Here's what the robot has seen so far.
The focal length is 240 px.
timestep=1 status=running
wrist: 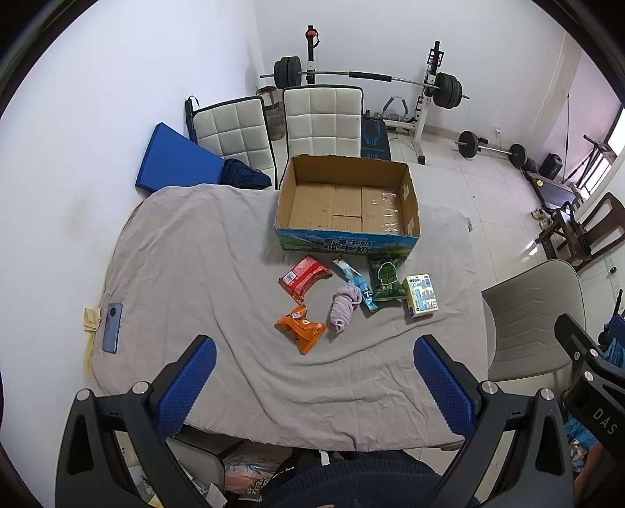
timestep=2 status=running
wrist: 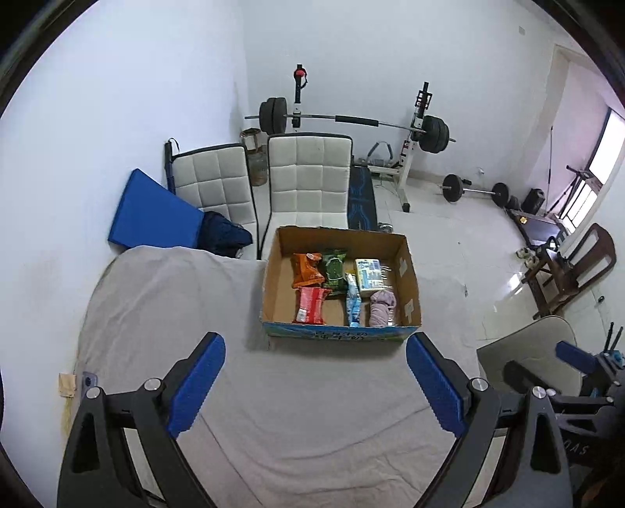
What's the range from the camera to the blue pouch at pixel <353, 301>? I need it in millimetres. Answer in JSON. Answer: {"estimate_mm": 560}
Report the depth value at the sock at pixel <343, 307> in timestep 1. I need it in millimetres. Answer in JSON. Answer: {"estimate_mm": 504}
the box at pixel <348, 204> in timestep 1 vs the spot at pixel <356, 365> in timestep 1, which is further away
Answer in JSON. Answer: {"estimate": "box at pixel <348, 204> in timestep 1"}
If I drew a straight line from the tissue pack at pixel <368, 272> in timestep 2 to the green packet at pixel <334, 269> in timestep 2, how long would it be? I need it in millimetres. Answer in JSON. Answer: {"estimate_mm": 86}
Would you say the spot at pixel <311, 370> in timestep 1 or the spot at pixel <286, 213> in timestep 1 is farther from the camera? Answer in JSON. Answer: {"estimate": "spot at pixel <286, 213> in timestep 1"}
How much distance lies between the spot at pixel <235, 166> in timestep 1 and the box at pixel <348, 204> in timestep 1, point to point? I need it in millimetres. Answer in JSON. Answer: {"estimate_mm": 728}
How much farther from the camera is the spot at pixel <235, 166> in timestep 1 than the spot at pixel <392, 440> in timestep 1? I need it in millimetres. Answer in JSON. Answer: {"estimate_mm": 702}
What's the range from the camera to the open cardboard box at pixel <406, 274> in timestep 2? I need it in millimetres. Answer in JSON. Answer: {"estimate_mm": 572}
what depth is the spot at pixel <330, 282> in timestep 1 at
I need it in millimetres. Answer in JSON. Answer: {"estimate_mm": 574}
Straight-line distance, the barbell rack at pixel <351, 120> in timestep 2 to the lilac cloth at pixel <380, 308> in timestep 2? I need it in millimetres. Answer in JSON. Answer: {"estimate_mm": 1599}
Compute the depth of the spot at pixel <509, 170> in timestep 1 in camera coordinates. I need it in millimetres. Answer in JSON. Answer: {"estimate_mm": 1865}
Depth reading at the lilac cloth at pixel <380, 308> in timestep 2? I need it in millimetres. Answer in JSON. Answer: {"estimate_mm": 534}
